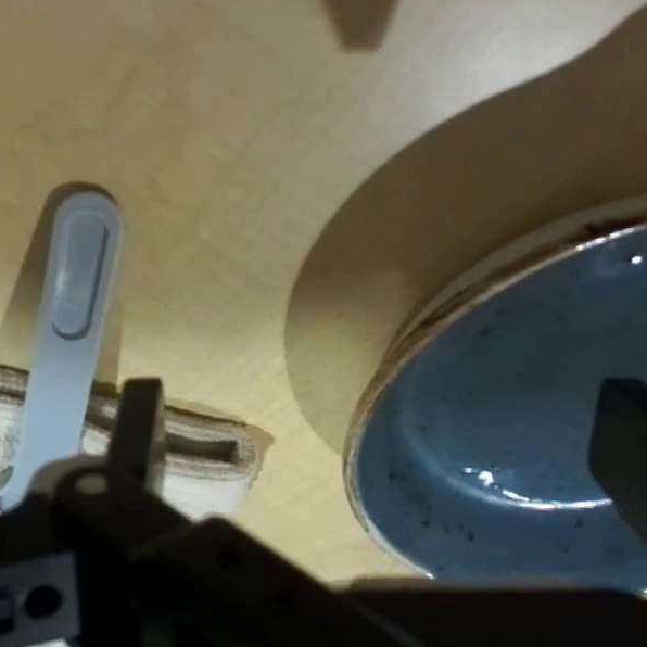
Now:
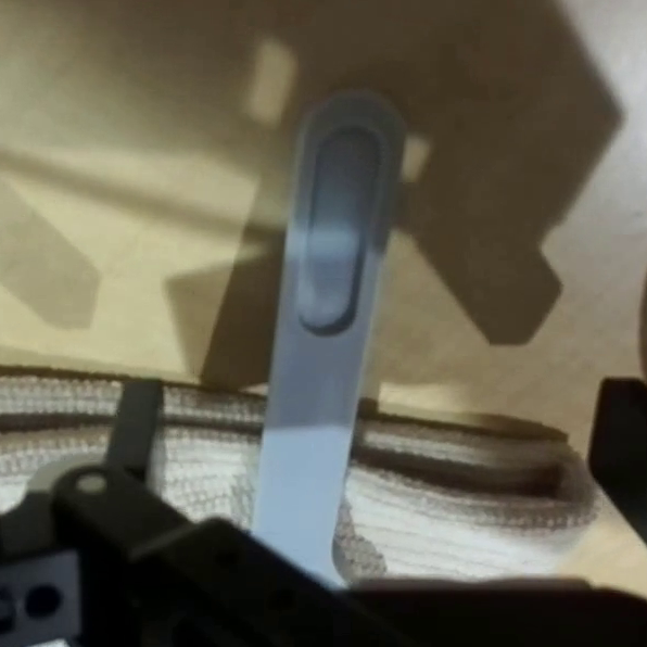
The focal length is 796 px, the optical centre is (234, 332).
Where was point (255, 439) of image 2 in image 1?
[21, 402]
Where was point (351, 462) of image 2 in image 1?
[86, 425]
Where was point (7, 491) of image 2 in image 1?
out of view
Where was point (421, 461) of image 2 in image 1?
hidden
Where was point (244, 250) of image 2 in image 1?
[22, 275]
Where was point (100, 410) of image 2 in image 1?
out of view
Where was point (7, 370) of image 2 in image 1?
out of view
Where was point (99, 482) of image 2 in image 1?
on the gripper
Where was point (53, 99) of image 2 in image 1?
out of view
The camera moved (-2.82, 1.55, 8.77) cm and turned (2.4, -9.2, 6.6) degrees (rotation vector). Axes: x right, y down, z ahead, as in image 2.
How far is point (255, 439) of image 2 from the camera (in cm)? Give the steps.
Same point in image 1: (21, 402)
Lens distortion: small
Corrected for the turn = (21, 402) rotated by (-2.4, 9.2, -6.6) degrees = (163, 450)
Parallax in x = 163 - 255 = -92 px
Pixels from centre = 163 - 234 = -71 px
Depth = (focal length · move right - pixels from centre · move ahead) / parallax = (796 · (-2.82) - (-71) · 8.77) / (-92) = (-2244.72 - (-622.67)) / (-92) = -1622.05 / (-92) = 17.6 cm
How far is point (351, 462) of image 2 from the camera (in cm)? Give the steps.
Same point in image 1: (86, 425)
Lens distortion: small
Corrected for the turn = (86, 425) rotated by (-2.4, 9.2, -6.6) degrees = (228, 466)
Parallax in x = 228 - 351 = -123 px
Pixels from centre = 228 - 234 = -6 px
Depth = (focal length · move right - pixels from centre · move ahead) / parallax = (796 · (-2.82) - (-6) · 8.77) / (-123) = (-2244.72 - (-52.62)) / (-123) = -2192.1 / (-123) = 17.8 cm
